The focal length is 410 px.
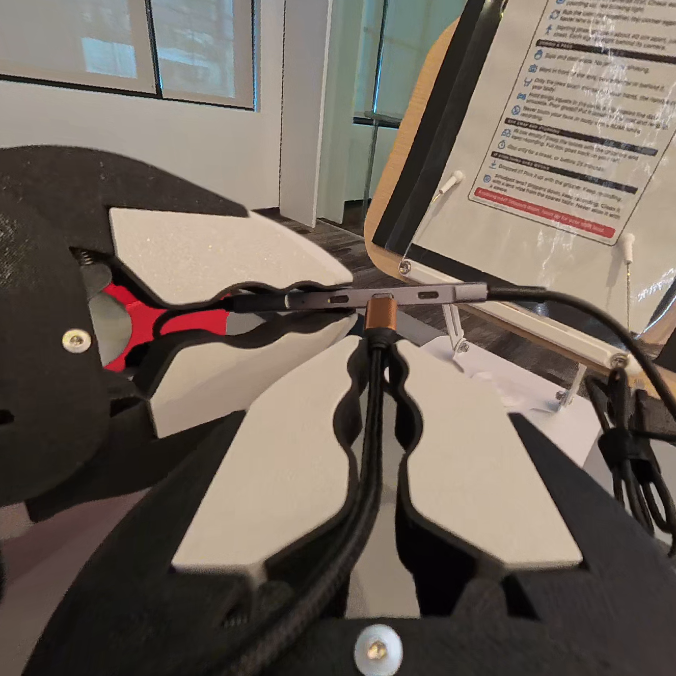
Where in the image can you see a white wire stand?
(529, 322)

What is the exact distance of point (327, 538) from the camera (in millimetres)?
68

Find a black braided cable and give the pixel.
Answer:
(369, 449)

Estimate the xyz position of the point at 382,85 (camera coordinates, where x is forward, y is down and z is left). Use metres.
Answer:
(4.154, -2.433, -0.481)

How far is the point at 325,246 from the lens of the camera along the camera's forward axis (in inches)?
123.94

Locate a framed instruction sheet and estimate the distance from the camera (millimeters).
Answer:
(604, 89), 294 millimeters

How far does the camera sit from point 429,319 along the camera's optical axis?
2218mm

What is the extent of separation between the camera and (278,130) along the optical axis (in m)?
3.425

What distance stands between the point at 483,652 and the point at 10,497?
0.110 meters

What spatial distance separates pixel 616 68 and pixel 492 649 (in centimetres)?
38.4

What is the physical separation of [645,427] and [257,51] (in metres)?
3.603

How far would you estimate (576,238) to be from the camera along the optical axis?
30.3 centimetres

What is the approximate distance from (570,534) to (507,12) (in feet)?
1.360

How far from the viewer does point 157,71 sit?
9.015ft

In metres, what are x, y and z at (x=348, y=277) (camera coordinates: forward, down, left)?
(0.175, -0.024, -0.006)

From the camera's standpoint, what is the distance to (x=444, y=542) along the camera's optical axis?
6.3 centimetres

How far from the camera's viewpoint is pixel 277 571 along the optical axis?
64 millimetres
